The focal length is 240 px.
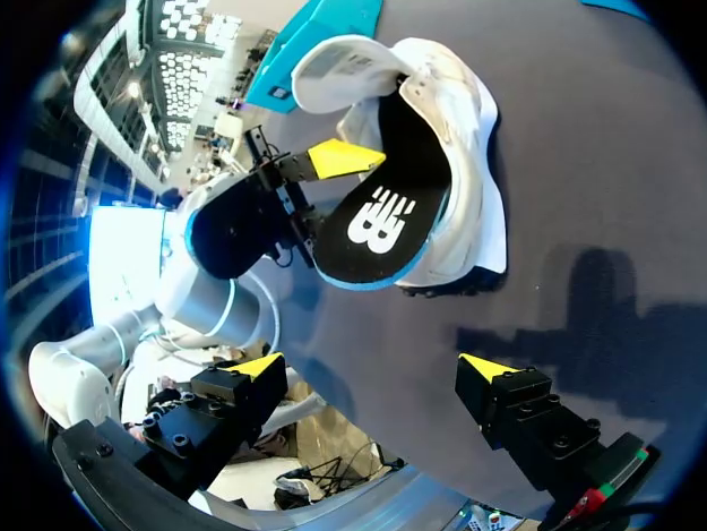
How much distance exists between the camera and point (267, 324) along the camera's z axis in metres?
0.565

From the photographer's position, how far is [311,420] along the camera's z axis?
1.917 meters

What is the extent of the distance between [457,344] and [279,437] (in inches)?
114.45

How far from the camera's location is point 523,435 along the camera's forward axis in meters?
0.041

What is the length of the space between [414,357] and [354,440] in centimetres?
172.7

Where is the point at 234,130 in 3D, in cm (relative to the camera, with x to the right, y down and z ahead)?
(-144.5, -159.8, 225.5)

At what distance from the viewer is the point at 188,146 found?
5280mm

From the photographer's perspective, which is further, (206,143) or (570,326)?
(206,143)

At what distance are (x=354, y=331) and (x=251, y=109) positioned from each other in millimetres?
7019

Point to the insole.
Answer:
[380, 214]

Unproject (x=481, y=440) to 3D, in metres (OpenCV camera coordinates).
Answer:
(0.123, 0.174, 0.162)

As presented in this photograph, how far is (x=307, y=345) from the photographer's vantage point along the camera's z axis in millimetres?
407

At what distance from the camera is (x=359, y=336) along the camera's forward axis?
304 millimetres

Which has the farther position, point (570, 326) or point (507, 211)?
point (507, 211)

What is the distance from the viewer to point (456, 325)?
0.202m

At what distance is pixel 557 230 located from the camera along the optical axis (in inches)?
5.31

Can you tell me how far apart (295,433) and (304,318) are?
8.738ft

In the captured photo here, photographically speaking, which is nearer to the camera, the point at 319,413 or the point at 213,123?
the point at 319,413

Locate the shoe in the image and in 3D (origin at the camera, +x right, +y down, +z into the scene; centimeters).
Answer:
(465, 163), at (6.6, -6.2, 12.2)
